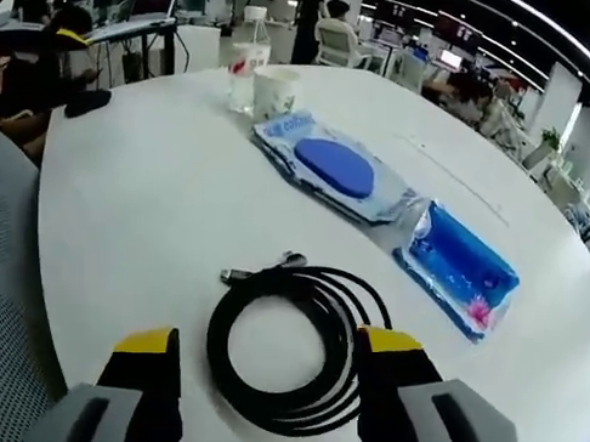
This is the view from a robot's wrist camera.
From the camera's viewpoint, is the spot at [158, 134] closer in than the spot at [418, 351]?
no
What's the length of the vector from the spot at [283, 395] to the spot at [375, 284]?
The spot at [283, 395] and the spot at [375, 284] are 11.9 cm apart.
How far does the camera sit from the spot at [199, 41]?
The z-distance from the camera to the spot at [199, 41] is 153.8 cm.
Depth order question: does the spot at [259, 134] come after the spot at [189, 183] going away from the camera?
yes
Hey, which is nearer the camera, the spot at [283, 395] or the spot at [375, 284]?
Comparing the spot at [283, 395] and the spot at [375, 284], the smaller distance from the camera belongs to the spot at [283, 395].
